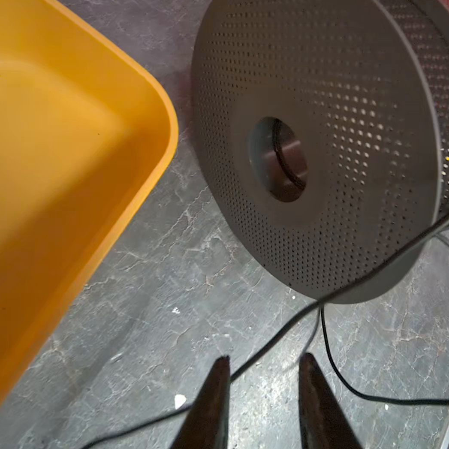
<question>What distance lies between the yellow tray at (17,128) and the tips of the gripper?</question>
<answer>23.8 centimetres.</answer>
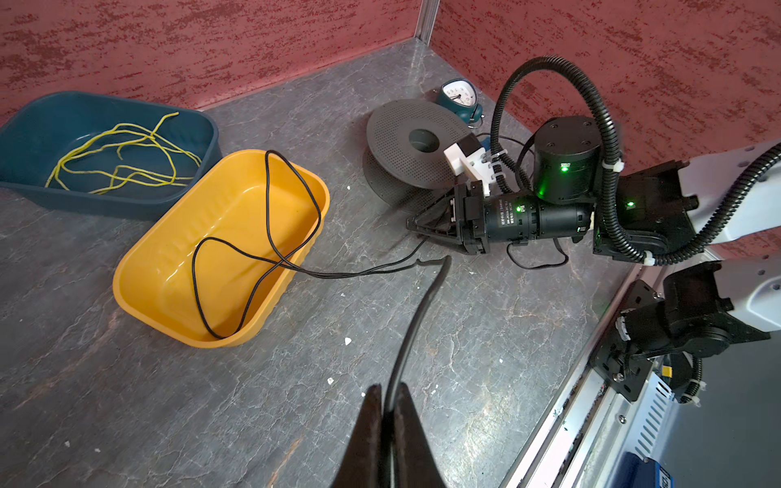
<question>What distance lies between the yellow tray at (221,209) and the tips of the gripper?</question>
<answer>40.7 centimetres.</answer>
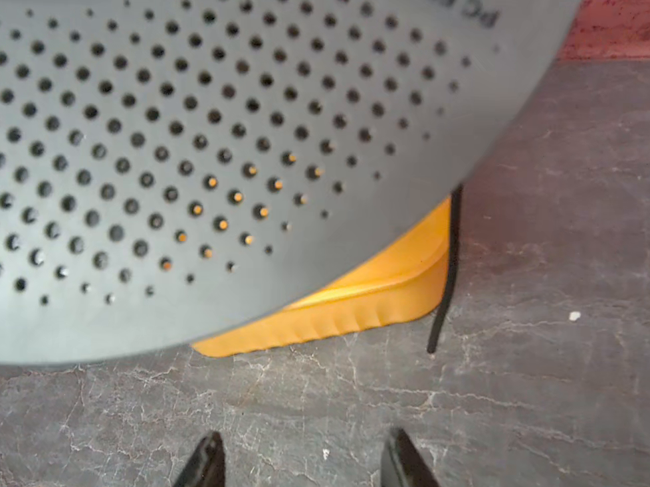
<question>What distance lies between the yellow tray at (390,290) and the tips of the gripper?</question>
<answer>20.1 centimetres.</answer>
